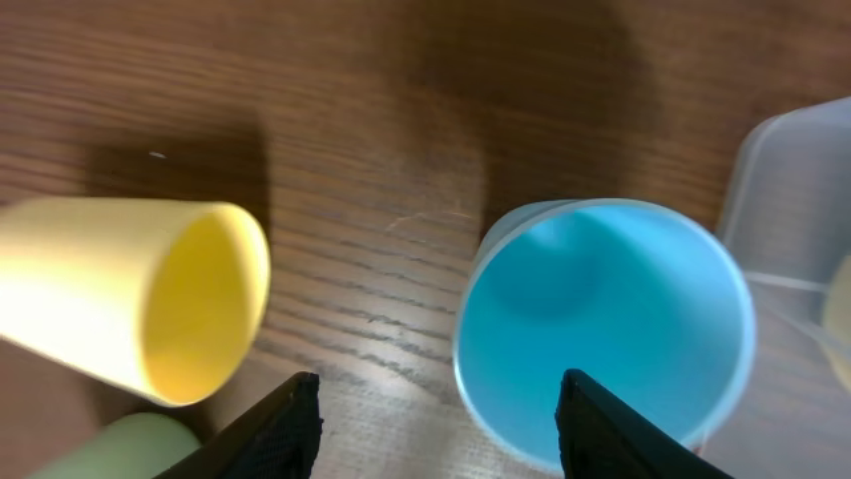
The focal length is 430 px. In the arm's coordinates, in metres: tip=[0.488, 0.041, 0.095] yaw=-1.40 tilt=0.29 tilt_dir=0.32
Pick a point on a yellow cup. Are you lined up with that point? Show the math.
Yellow cup: pixel (134, 274)
Where the gripper would land: (436, 274)
Offset right in the image ≈ -0.094 m
Offset up in the image ≈ 0.014 m
Image right, in the arm's axes = (cos(yaw), sin(yaw)) = (cos(-1.40), sin(-1.40)) = (0.170, -0.985)
Image up, in the arm's axes = (-sin(yaw), cos(yaw)) = (0.985, 0.170)
Move = offset right × image right + offset up × image up = -0.094 × (0.170, -0.985) + 0.014 × (0.985, 0.170) = (-0.002, 0.095) m
Goal = tip + move = (0.488, 0.041) + (-0.002, 0.095) = (0.486, 0.136) m
Length of the move = √((-0.002)² + 0.095²) = 0.095 m
Lined up (within 0.02 m)? 0.095 ≥ 0.02, so no
